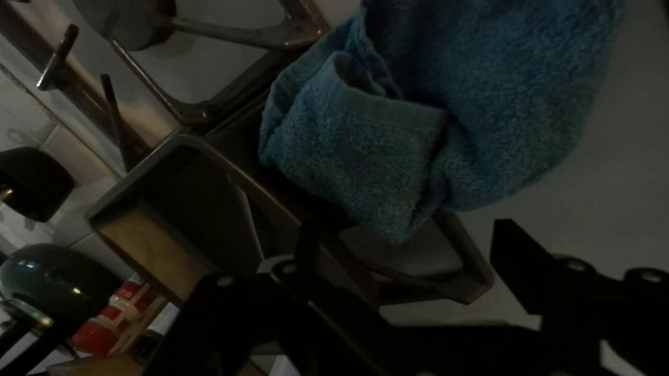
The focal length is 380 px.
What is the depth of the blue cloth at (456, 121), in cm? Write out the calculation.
Actual span: about 17.4 cm
Opposite edges: (262, 121), (585, 121)
Apparent span = 585 - 262 = 323 px
Depth = focal length * actual span / apparent span = 380 * 17.4 / 323 = 20.5 cm
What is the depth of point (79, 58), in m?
0.349
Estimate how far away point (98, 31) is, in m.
0.304
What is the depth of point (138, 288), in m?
0.488
